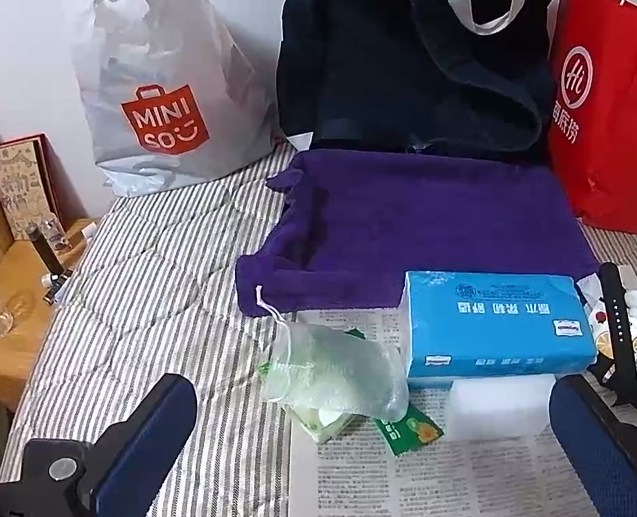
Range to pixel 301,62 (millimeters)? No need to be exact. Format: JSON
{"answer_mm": 520}

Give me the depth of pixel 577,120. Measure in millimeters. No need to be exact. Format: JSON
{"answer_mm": 433}

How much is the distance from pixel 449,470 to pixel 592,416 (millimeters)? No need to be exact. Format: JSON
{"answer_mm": 235}

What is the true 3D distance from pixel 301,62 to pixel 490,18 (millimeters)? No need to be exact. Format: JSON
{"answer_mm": 251}

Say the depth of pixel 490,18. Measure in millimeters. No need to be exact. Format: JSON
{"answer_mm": 390}

